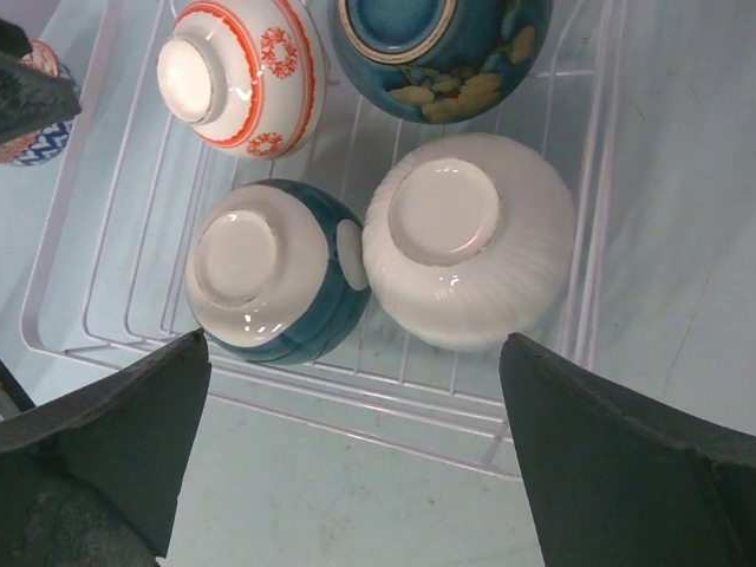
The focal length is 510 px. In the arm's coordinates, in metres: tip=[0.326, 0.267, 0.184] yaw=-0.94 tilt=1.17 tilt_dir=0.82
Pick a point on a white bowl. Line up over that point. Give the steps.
White bowl: at (470, 223)
Going straight down, the gripper lands at: (471, 373)
Offset right in the picture ≈ 0.021 m
Offset up in the picture ≈ 0.060 m
Picture right, in the arm's axes = (cos(yaw), sin(yaw)) = (cos(-0.94), sin(-0.94)) = (0.590, -0.808)
Picture up, in the arm's axes = (-sin(yaw), cos(yaw)) = (0.808, 0.590)
Move = offset right · picture right + offset up · picture up = 0.021 · (0.590, -0.808) + 0.060 · (0.808, 0.590) = (0.061, 0.018) m
New position = tip + move = (0.326, 0.267) + (0.061, 0.018) = (0.387, 0.285) m
Distance to move = √(0.061² + 0.018²) = 0.064 m
Lined up to begin with (within 0.02 m)? 0.064 ≥ 0.02, so no
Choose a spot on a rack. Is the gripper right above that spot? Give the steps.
Rack: at (401, 395)
Going straight down, the gripper lands at: (471, 373)
Offset right in the picture ≈ -0.045 m
Offset up in the picture ≈ -0.013 m
Picture right, in the arm's axes = (cos(yaw), sin(yaw)) = (cos(-0.94), sin(-0.94)) = (0.590, -0.808)
Picture up, in the arm's axes = (-sin(yaw), cos(yaw)) = (0.808, 0.590)
Move = offset right · picture right + offset up · picture up = -0.045 · (0.590, -0.808) + (-0.013) · (0.808, 0.590) = (-0.037, 0.029) m
New position = tip + move = (0.326, 0.267) + (-0.037, 0.029) = (0.289, 0.296) m
Distance to move = √((-0.037)² + 0.029²) = 0.047 m
Lined up (within 0.02 m)? 0.047 ≥ 0.02, so no
